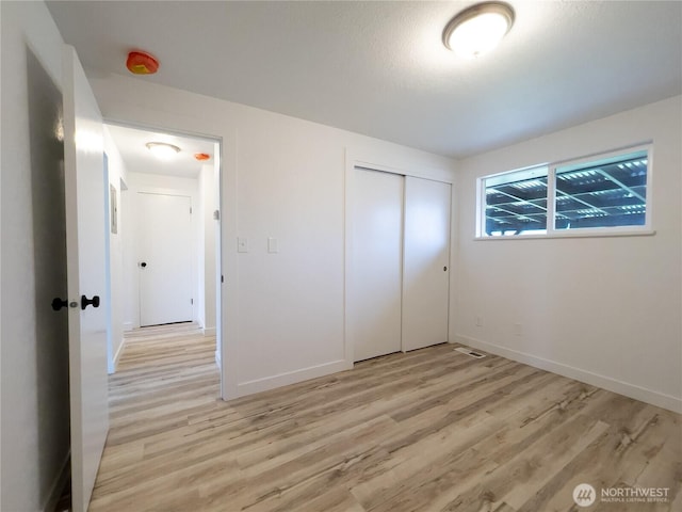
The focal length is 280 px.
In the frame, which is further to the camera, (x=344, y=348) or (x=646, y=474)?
(x=344, y=348)

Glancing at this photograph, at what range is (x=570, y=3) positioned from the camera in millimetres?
1230

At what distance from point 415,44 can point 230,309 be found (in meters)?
2.08

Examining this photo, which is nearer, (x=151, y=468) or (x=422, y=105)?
(x=151, y=468)

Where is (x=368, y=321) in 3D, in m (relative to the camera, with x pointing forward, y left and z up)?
(2.92, -0.28, -0.69)

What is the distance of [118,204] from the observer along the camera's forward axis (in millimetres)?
3197

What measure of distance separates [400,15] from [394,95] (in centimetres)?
70

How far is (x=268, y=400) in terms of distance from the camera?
83.4 inches

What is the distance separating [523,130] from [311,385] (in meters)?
2.97

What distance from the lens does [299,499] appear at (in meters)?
1.27

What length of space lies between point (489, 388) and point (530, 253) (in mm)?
1399

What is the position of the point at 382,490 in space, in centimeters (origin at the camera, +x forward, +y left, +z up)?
(132, -19, -111)

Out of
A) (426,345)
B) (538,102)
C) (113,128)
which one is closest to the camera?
(538,102)

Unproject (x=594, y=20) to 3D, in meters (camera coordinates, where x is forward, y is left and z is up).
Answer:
(1.32, -1.20, 1.12)

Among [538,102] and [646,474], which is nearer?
[646,474]

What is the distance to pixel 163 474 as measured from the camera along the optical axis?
141cm

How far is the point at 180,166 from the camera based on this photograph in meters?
3.79

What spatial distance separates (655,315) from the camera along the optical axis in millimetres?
2088

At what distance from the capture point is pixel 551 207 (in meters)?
2.70

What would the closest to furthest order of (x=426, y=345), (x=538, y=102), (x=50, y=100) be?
1. (x=50, y=100)
2. (x=538, y=102)
3. (x=426, y=345)

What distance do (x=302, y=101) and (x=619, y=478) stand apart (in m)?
2.92

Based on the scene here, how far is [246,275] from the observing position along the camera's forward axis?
7.19ft

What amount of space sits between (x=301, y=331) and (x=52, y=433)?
152 cm
